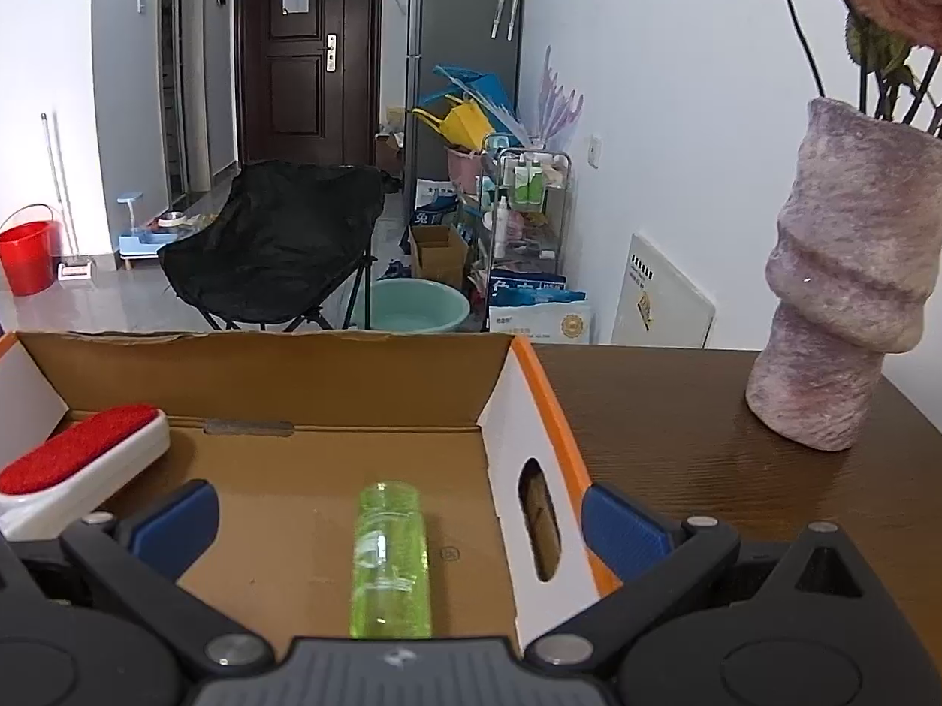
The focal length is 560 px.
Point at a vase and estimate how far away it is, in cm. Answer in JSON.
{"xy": [852, 263], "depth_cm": 26.1}
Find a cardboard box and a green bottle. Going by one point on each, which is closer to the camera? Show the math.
Cardboard box: at (439, 250), depth ≈ 205.2 cm
Green bottle: at (390, 586), depth ≈ 21.5 cm
Depths: 21.5 < 205.2
Closer: green bottle
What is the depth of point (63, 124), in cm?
210.6
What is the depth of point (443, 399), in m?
0.337
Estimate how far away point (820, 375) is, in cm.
31.2
